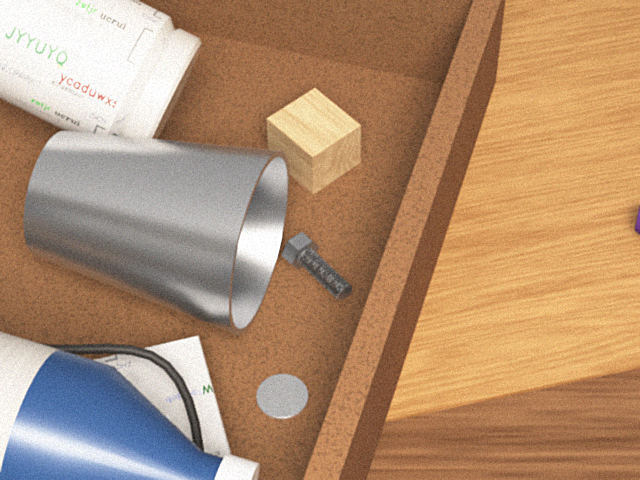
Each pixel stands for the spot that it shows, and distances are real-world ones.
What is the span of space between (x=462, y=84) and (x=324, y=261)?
110mm

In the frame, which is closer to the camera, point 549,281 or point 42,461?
point 42,461

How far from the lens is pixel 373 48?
82.2 cm

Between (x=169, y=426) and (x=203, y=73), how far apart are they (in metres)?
0.303

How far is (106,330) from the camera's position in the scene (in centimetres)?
72.4

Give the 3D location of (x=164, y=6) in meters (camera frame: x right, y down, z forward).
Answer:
(-0.088, -0.133, 0.846)

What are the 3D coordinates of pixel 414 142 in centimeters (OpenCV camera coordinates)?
(5.1, -5.2, 80.0)

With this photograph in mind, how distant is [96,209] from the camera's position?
0.679 meters

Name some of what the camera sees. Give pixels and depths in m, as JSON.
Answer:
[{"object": "bolt", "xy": [309, 259], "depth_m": 0.736}, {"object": "cup", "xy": [163, 220], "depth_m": 0.668}]

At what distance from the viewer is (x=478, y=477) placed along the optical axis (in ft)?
2.224

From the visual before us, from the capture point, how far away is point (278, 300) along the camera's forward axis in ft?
2.410

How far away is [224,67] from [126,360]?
0.726 feet

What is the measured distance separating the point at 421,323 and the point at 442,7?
173 mm

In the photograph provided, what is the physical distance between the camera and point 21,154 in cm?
79.7

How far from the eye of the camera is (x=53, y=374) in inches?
22.42

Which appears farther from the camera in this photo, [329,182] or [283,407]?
[329,182]

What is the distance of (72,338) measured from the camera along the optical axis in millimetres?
721

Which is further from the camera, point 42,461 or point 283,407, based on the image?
point 283,407
